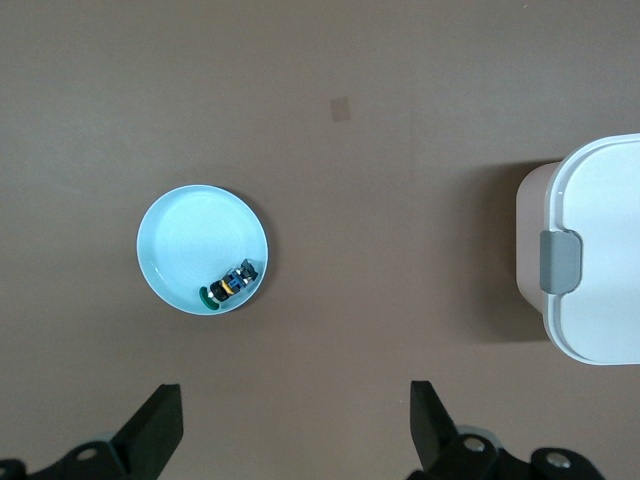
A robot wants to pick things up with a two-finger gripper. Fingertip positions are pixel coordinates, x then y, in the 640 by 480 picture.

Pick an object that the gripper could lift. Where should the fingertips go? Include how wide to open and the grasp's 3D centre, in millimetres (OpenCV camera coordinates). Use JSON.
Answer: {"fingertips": [[216, 272], [239, 312]], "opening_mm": 66, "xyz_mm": [-136, 68, 554]}

